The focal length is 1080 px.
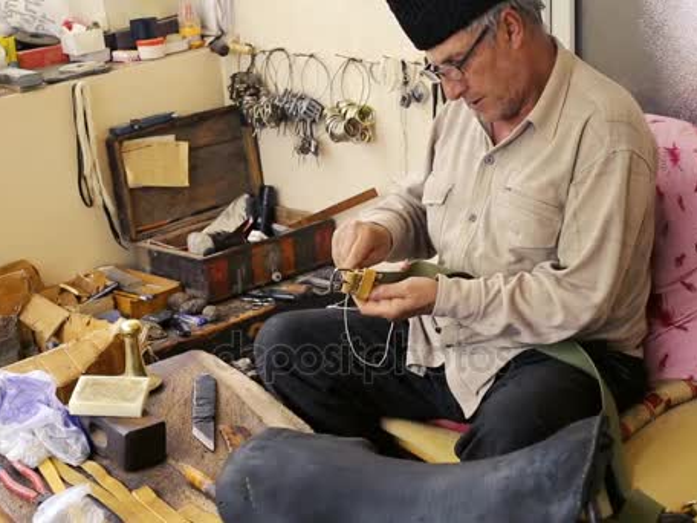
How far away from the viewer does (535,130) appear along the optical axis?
196 cm

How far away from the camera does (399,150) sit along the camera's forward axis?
3.19 metres

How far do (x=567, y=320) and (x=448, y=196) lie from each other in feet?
1.29

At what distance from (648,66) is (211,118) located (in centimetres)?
168

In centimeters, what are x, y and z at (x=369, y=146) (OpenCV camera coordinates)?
(6, -35, 329)

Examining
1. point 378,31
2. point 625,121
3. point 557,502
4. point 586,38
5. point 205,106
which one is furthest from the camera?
point 205,106

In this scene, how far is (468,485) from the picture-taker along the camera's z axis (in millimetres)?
1163

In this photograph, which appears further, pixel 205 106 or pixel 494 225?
pixel 205 106

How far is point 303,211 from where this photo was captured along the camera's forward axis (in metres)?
3.63

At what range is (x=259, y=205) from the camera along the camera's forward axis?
365 cm

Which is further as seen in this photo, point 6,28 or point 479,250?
point 6,28

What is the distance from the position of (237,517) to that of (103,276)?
90.4 inches

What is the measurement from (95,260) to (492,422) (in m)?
2.07

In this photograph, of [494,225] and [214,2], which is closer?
[494,225]

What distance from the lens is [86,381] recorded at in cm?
207

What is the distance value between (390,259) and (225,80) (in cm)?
171

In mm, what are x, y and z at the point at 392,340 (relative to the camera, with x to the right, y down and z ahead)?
(89, 161, 2204)

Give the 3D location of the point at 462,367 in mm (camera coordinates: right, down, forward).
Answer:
(216, 202, 2042)

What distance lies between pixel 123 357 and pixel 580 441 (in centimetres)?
155

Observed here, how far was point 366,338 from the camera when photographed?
223cm

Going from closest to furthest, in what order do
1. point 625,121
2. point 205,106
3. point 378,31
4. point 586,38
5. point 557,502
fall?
point 557,502, point 625,121, point 586,38, point 378,31, point 205,106

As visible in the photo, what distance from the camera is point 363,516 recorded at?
120 cm

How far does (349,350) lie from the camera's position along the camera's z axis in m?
2.21
